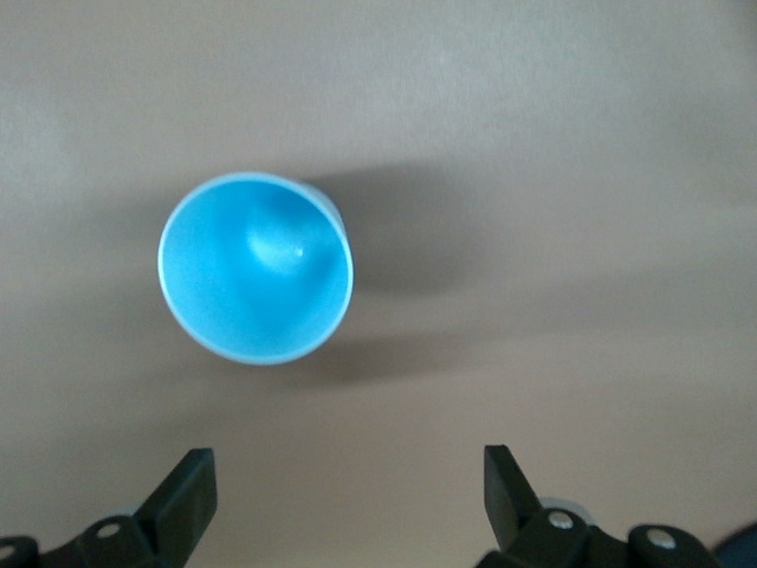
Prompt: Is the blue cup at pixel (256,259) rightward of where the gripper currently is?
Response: No.

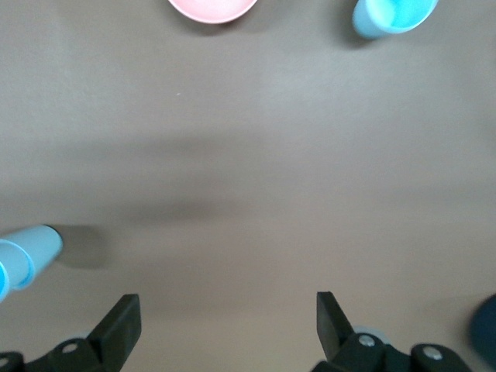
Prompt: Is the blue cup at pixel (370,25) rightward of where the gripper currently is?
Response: Yes.

